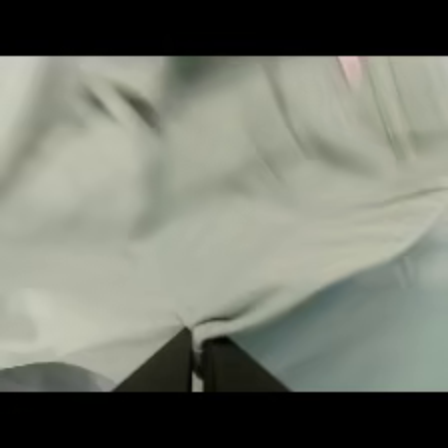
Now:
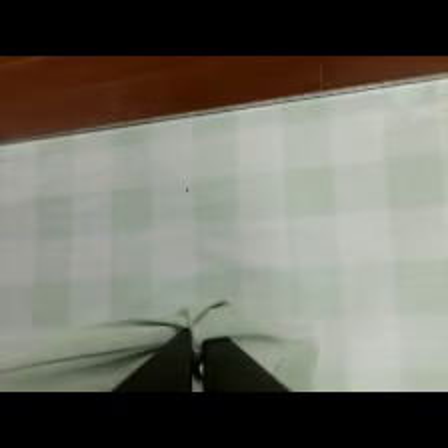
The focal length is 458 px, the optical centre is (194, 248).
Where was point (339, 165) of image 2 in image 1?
out of view
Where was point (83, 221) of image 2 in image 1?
out of view
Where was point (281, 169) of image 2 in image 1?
out of view
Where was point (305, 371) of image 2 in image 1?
out of view
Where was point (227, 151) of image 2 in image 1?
out of view
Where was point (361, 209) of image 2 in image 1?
out of view
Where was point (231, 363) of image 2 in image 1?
on the gripper
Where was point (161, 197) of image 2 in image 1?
out of view
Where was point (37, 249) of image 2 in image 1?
out of view
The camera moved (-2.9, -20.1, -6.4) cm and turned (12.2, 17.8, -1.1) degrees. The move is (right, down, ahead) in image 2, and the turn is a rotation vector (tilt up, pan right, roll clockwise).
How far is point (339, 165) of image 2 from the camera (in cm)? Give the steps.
In image 1: out of view, so can't triangulate
Estimated depth ≈ 37.5 cm
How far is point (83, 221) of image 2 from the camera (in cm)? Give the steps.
In image 1: out of view, so can't triangulate
Estimated depth ≈ 42.1 cm
